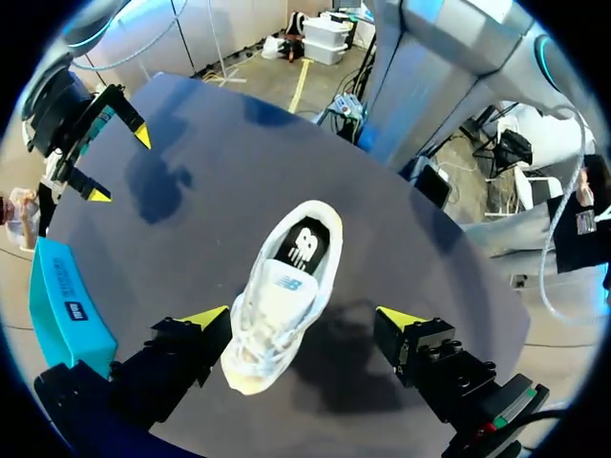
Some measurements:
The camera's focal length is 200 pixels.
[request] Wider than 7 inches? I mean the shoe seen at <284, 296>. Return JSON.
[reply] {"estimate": false}
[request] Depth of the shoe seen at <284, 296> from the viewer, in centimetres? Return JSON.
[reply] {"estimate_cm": 20.6}
